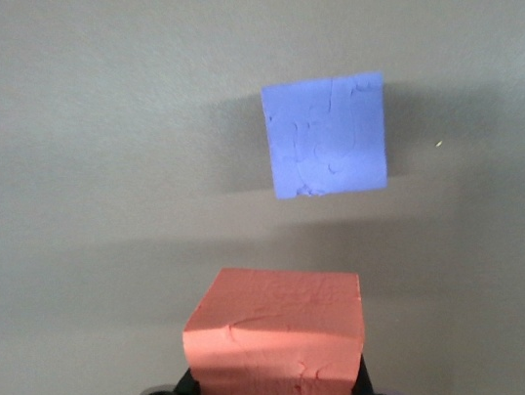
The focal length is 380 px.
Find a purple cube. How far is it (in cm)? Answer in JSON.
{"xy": [326, 134], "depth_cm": 19.5}
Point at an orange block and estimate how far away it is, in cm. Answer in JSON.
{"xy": [274, 323], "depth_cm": 13.1}
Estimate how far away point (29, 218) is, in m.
0.266
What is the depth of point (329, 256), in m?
0.279
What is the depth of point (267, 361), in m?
0.129
